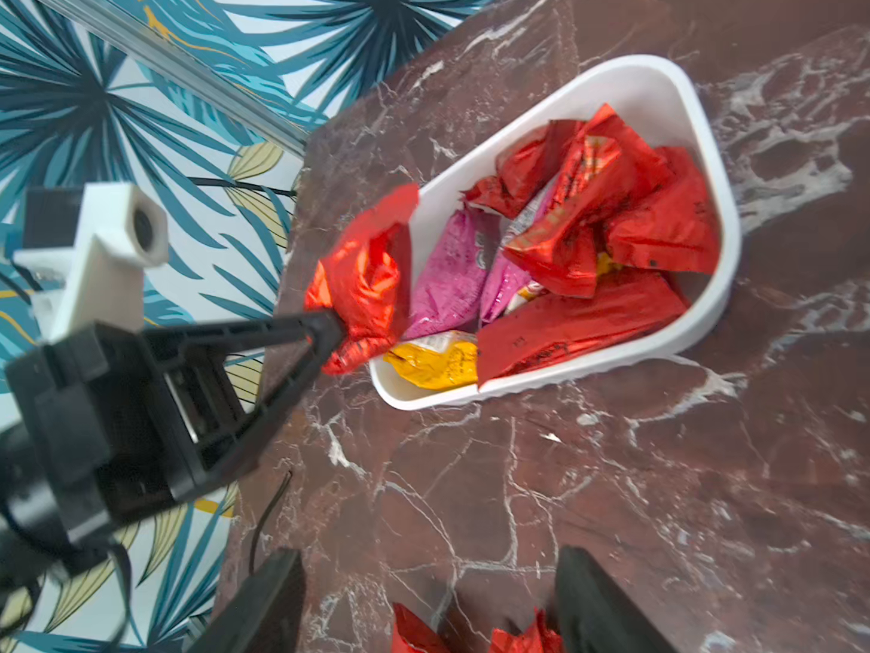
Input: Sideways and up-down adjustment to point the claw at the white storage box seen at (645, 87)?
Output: 12.1 cm right and 10.4 cm up to line up with the white storage box seen at (645, 87).
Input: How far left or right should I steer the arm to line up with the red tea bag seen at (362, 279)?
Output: Roughly 2.6 cm left.
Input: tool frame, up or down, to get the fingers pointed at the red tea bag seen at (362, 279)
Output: In the gripper frame, pointing straight at the red tea bag seen at (362, 279) requires the gripper to move up.
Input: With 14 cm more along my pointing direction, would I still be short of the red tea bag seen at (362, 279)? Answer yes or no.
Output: no
